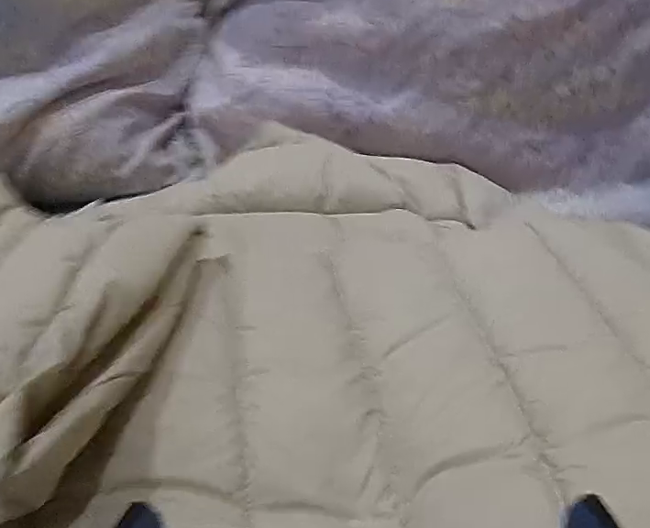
Between pixel x=545, y=150 and pixel x=154, y=278, which is at greater depth? Tell me briefly.
Pixel x=545, y=150 is further away.
Give me the depth of pixel x=320, y=282. Report lengths in cm. Tell me briefly.
Depth: 21 centimeters.
Pixel x=89, y=260 — depth? Report lengths in cm. Tell me briefly.
About 22 centimeters.
Estimate the distance from the camera to pixel x=386, y=105. Report lengths in cm. Tell me briefly.
Pixel x=386, y=105 sits about 26 centimeters away.
